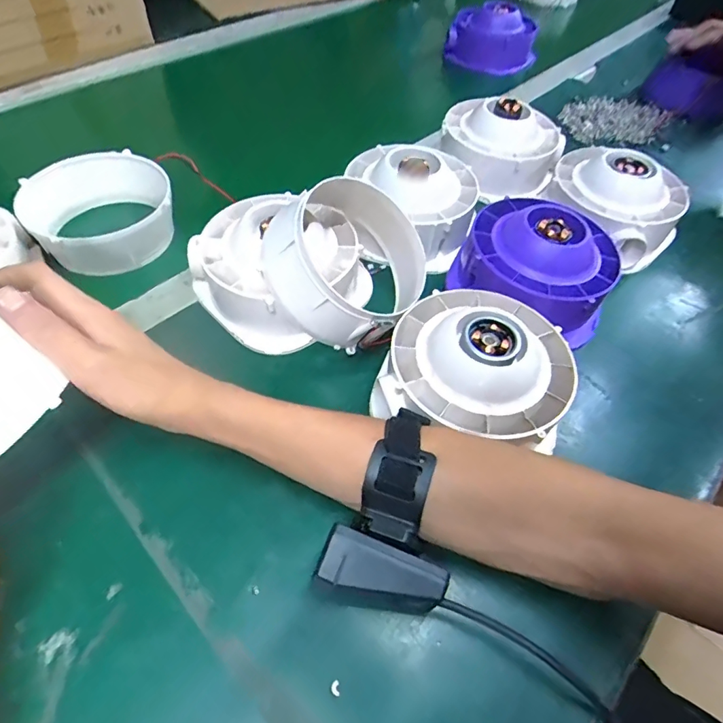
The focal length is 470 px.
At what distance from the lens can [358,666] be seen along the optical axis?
255 millimetres

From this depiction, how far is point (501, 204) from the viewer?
1.421 ft

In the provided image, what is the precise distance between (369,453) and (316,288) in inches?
4.79

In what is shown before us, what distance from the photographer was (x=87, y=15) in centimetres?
61.2

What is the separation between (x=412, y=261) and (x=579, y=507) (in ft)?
0.758

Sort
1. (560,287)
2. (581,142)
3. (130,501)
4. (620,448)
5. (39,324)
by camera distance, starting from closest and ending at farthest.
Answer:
1. (39,324)
2. (130,501)
3. (560,287)
4. (581,142)
5. (620,448)

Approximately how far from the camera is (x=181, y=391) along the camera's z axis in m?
0.285

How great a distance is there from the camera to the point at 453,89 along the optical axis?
817 millimetres

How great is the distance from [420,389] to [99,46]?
683 mm

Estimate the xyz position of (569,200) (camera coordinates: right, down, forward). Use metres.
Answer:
(0.205, -0.159, 0.460)

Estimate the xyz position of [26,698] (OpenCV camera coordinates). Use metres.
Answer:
(-0.171, 0.172, 0.238)

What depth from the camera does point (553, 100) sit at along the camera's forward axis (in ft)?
2.301

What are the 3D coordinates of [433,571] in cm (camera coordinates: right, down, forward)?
(3.9, 11.4, 25.2)

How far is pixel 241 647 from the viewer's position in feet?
0.842

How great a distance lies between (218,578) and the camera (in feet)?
0.904

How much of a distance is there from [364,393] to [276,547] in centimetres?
13.1

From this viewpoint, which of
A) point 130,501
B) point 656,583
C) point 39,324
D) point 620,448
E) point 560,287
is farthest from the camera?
point 620,448

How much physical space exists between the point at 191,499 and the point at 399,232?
25.8cm

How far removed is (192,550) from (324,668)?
0.335ft

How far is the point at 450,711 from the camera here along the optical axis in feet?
0.808

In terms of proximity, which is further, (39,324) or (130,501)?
(130,501)

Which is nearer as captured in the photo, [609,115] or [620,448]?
[609,115]

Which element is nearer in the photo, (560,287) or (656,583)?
(656,583)
